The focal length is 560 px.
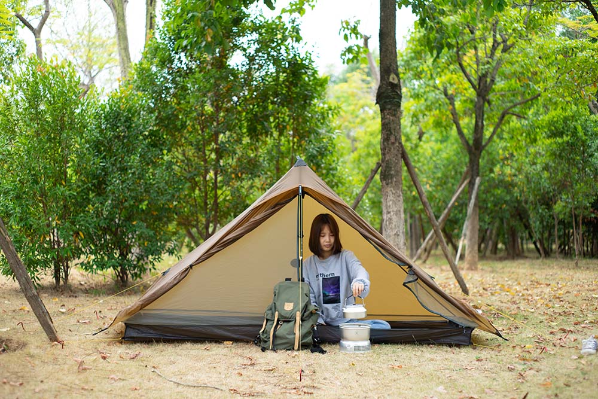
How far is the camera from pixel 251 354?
4.47 metres

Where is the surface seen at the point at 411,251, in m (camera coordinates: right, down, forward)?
(3.52, 1.63, 17.61)

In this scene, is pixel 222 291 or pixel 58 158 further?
pixel 58 158

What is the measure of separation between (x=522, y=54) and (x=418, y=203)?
17.6ft

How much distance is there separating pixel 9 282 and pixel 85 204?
1.88 metres

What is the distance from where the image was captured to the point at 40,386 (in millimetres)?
3402

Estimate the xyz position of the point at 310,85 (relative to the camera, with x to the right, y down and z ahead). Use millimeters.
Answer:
(167, -1710, 8484)

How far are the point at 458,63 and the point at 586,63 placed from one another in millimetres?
4049

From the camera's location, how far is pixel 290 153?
9.08 meters

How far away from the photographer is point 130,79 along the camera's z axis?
8508mm

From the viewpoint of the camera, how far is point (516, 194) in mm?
13695

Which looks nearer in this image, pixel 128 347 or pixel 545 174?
pixel 128 347

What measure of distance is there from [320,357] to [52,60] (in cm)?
533

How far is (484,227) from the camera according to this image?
50.0 feet

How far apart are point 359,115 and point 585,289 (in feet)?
53.7

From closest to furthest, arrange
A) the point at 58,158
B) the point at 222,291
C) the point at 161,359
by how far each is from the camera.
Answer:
1. the point at 161,359
2. the point at 222,291
3. the point at 58,158

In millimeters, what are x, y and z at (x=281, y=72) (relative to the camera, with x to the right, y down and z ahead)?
(-254, -1887, 8391)

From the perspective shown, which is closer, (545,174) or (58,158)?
(58,158)

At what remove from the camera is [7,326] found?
17.0 feet

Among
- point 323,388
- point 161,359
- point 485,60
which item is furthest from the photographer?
point 485,60

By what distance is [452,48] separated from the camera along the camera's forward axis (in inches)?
304

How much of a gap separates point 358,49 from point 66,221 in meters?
4.80

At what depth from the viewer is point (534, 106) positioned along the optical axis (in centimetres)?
1188
